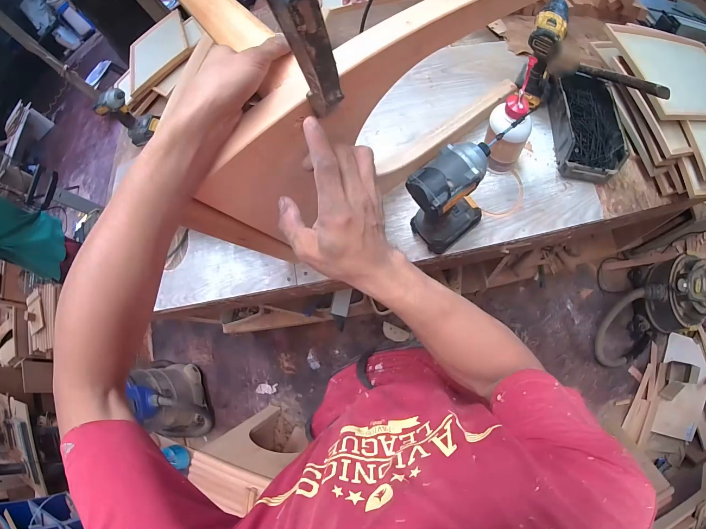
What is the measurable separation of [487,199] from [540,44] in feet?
0.997

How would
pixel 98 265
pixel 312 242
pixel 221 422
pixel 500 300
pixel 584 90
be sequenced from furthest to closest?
pixel 221 422, pixel 500 300, pixel 584 90, pixel 312 242, pixel 98 265

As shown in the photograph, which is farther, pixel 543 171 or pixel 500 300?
pixel 500 300

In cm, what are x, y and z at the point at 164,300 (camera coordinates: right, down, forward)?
(-43.5, 8.5, 68.4)

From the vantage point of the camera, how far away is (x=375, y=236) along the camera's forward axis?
315mm

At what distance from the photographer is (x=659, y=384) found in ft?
3.243

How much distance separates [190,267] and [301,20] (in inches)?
25.34

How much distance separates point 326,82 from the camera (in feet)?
0.678

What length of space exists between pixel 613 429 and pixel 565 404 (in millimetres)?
1335

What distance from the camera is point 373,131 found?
0.642 metres

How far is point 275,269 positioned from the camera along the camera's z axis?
0.632 metres

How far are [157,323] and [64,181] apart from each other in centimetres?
213.3

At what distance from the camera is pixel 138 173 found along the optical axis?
0.197 meters

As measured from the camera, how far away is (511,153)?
0.502 meters

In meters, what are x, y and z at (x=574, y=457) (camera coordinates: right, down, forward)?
(0.168, 0.150, 0.182)

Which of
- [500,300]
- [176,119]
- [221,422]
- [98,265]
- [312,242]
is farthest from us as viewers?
[221,422]

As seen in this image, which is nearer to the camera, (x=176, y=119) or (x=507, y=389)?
(x=176, y=119)

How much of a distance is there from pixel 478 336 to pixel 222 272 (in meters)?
0.523

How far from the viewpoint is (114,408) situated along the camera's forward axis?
18.6cm

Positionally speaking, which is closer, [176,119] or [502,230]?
[176,119]

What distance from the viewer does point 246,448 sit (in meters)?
1.028

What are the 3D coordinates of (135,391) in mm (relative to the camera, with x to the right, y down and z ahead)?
(-899, 535, 1103)

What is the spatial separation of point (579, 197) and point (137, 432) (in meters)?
0.726
